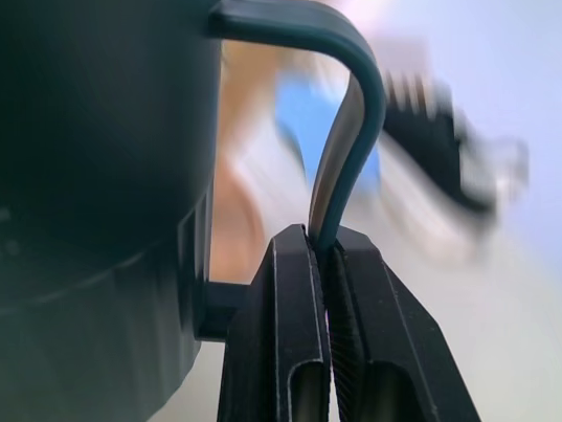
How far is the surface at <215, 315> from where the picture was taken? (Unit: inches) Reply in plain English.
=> From where the picture was taken, the surface at <215, 315> is about 4.0in away.
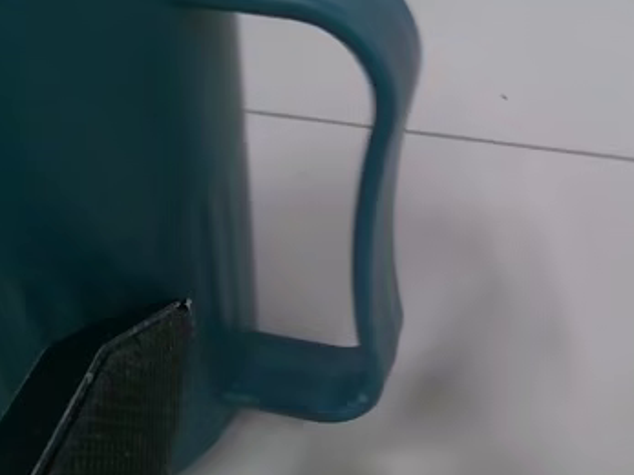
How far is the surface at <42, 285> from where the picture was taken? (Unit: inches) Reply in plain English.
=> From where the picture was taken, the surface at <42, 285> is about 3.6in away.
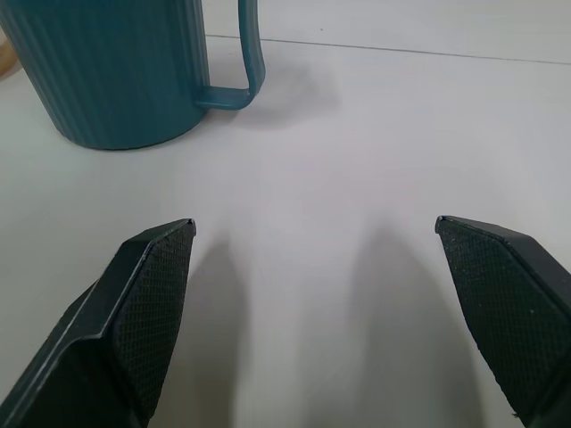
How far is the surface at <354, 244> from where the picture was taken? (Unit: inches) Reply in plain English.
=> From where the picture was taken, the surface at <354, 244> is about 4.8in away.
